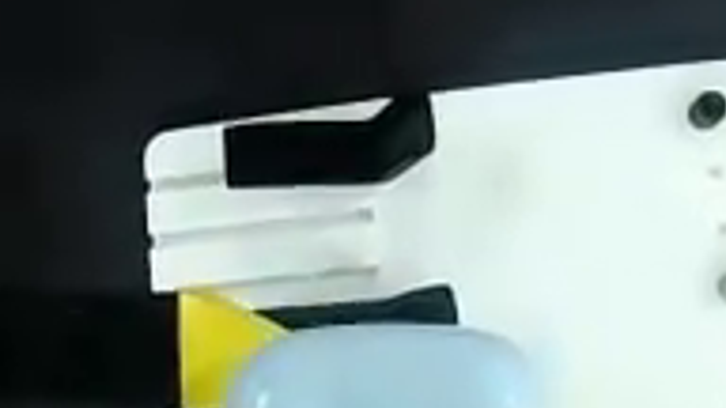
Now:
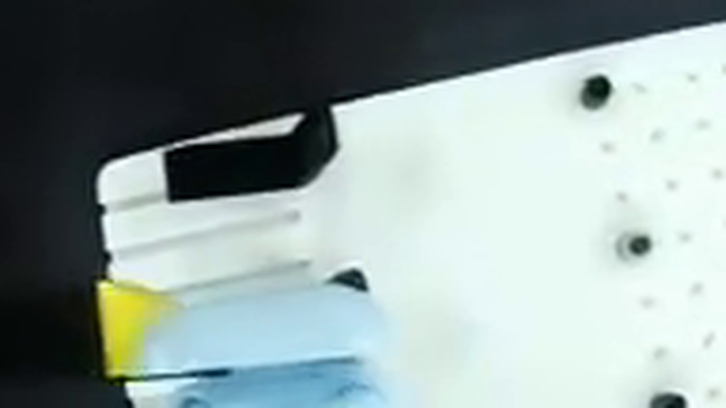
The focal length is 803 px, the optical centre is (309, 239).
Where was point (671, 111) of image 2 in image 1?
out of view
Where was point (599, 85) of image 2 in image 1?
[712, 102]
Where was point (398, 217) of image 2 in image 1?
[484, 227]
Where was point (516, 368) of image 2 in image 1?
[598, 407]
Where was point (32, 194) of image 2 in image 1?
[70, 162]
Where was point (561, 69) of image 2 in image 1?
[673, 81]
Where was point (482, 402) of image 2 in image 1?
out of view
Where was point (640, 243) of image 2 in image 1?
out of view
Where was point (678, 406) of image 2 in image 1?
out of view
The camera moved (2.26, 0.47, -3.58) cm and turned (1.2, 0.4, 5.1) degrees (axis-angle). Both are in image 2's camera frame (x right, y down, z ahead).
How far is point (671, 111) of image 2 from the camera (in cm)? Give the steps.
Same point in image 1: out of view, so can't triangulate
Depth by eye ≈ 28.4 cm
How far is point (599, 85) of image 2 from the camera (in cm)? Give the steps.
Same point in image 1: (712, 102)
Lens distortion: too large to triangulate
Depth by eye ≈ 28.2 cm
